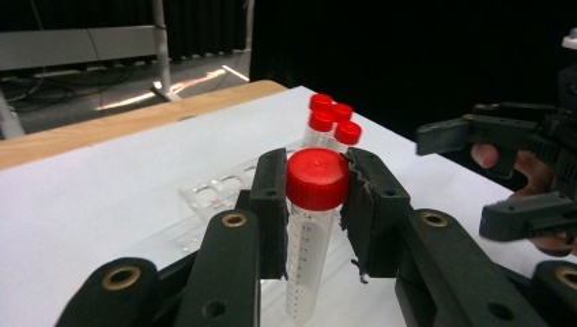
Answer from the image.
Depth difference? the spot at pixel x=34, y=120 vs. the spot at pixel x=46, y=136. (Unit: cm) Number only.
Answer:
100
So which is further, the spot at pixel x=200, y=151 or the spot at pixel x=168, y=85?
Answer:
spot at pixel x=168, y=85
please estimate depth for the spot at pixel x=178, y=233
(Unit: cm) Number only.
Answer:
28
I need to know which is nearer the camera, the spot at pixel x=404, y=244 or the spot at pixel x=53, y=72.
Answer:
spot at pixel x=404, y=244
Between the spot at pixel x=200, y=151 and the spot at pixel x=168, y=85, what's the distance? (Unit: cm) Number only.
Answer:
155
